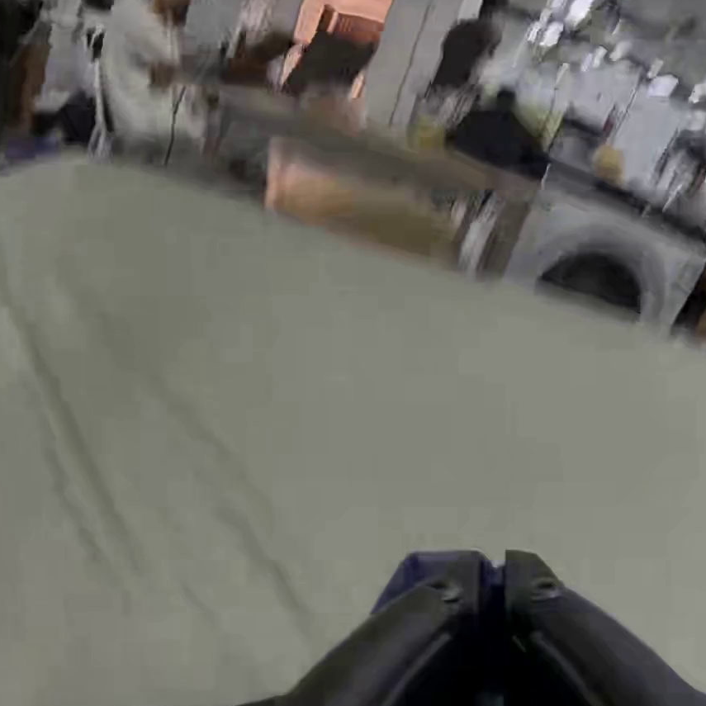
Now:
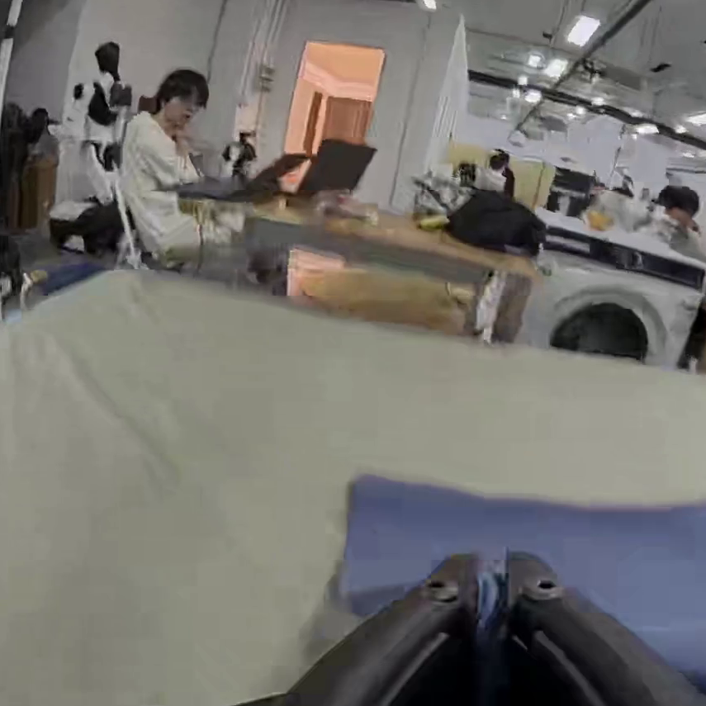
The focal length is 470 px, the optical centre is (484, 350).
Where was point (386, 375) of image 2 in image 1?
[346, 291]
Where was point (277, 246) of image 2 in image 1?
[257, 141]
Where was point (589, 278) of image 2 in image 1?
[589, 220]
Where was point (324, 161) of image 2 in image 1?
[317, 51]
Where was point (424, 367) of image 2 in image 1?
[392, 288]
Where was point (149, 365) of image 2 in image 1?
[73, 257]
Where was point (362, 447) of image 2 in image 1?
[299, 376]
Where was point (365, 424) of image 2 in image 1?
[308, 348]
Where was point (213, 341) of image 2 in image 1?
[153, 234]
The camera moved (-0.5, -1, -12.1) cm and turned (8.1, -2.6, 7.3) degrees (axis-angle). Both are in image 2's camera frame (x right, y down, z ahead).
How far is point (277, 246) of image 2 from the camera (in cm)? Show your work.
Match in image 1: (257, 141)
Lens distortion: too large to triangulate
Depth ~ 131.5 cm
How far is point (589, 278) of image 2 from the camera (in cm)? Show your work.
Match in image 1: (589, 220)
Lens distortion: small
Corrected for the turn = (589, 220) rotated by (-8.1, 2.6, -7.3) degrees = (595, 275)
Disparity in x = 595 - 589 = 6 px, too small to triangulate
Depth ~ 143.9 cm
